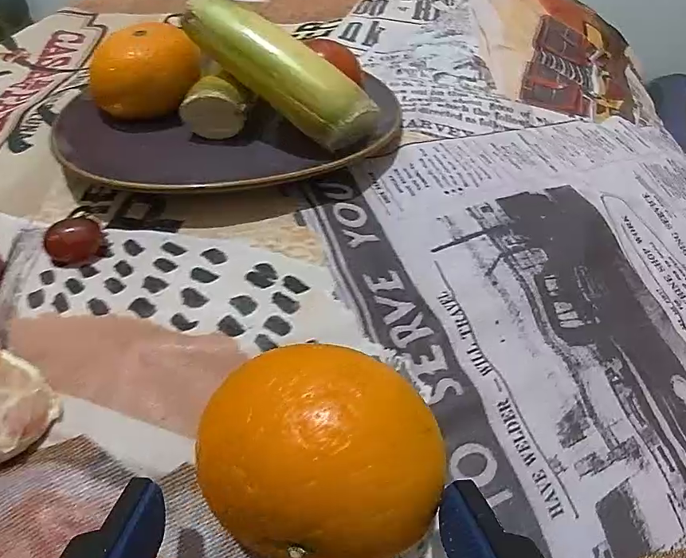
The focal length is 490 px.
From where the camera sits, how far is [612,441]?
0.487ft

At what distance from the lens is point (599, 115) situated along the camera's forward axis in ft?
0.998

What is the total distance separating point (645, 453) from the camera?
144 mm

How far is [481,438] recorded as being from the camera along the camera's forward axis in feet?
0.492

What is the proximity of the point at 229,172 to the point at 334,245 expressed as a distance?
0.208 feet

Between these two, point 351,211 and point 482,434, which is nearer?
point 482,434

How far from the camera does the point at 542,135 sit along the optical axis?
0.274 meters

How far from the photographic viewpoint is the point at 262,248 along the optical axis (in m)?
0.198

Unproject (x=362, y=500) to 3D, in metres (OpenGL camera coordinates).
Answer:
(0.005, -0.046, -0.097)

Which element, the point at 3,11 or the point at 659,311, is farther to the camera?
the point at 3,11

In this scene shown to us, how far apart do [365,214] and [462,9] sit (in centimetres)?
33.3

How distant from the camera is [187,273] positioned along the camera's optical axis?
187 millimetres

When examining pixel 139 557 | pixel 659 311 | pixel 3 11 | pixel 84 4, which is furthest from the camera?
pixel 3 11

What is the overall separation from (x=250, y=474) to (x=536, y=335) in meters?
0.125

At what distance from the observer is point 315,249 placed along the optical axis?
0.663 ft

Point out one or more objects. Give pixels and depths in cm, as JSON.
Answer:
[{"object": "dark purple round plate", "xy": [184, 159], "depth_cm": 23.4}, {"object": "long green-yellow corn-like stalk", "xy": [280, 72], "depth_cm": 21.4}]

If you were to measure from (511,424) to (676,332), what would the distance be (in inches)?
4.00

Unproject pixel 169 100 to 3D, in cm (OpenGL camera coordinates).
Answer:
(-9.3, 10.3, -25.1)
